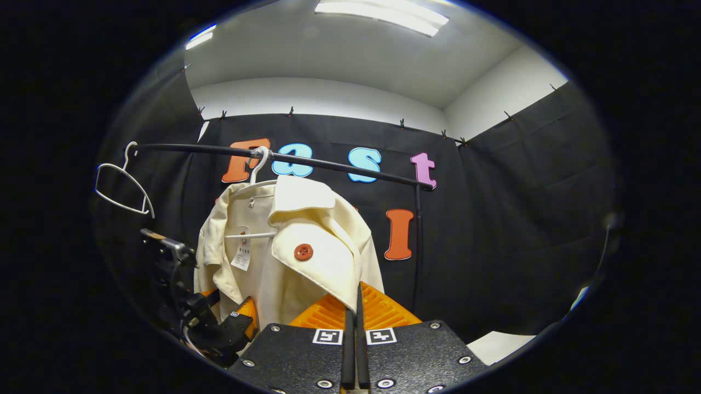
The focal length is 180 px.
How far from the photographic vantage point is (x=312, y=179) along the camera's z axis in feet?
3.051

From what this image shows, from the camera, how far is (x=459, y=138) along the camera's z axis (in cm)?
133.1

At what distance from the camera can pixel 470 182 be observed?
114.2 cm

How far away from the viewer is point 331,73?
1.649 meters

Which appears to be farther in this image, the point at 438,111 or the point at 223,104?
the point at 438,111

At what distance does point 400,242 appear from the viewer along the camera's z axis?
3.023 feet

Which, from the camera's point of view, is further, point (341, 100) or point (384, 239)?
point (341, 100)

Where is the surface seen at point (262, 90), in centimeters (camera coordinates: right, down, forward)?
(-104.7, -147.2, 143.7)

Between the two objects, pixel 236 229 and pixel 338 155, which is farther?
pixel 338 155

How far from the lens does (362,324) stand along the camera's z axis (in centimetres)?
7.8

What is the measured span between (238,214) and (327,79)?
233.6 centimetres

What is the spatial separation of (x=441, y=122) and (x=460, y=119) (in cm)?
39.1

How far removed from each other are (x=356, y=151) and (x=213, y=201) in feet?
3.021

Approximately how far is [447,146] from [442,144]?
0.055 meters

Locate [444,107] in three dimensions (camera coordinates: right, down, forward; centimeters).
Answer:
(142.6, -163.0, 203.7)

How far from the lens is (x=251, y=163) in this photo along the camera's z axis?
860 millimetres

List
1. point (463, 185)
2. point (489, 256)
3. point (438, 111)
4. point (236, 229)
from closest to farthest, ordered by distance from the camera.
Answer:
1. point (236, 229)
2. point (489, 256)
3. point (463, 185)
4. point (438, 111)

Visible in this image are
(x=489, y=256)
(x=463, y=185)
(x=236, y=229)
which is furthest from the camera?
(x=463, y=185)

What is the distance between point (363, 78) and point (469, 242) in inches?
92.92

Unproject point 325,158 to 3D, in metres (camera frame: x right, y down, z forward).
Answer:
(-0.150, -0.273, 0.963)

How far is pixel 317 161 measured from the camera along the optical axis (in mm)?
357

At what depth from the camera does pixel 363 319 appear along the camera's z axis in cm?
8.4

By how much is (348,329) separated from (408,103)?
2666mm
